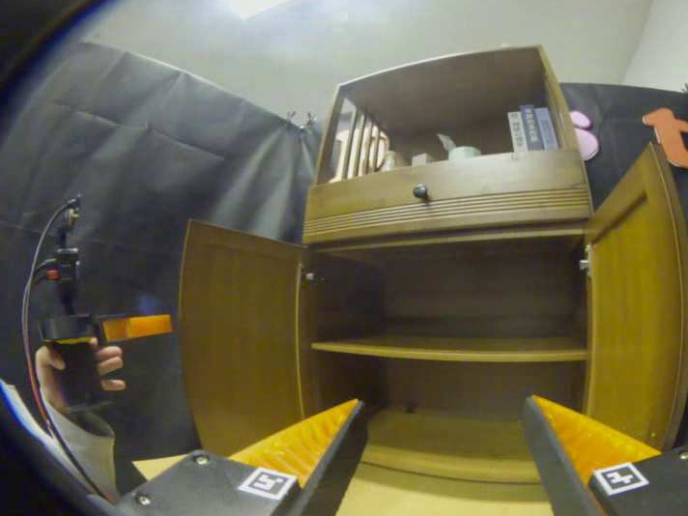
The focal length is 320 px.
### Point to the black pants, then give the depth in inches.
Not in the image

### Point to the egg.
Egg not found

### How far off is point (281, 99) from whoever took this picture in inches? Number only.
55.2

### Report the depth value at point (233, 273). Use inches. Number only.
21.9

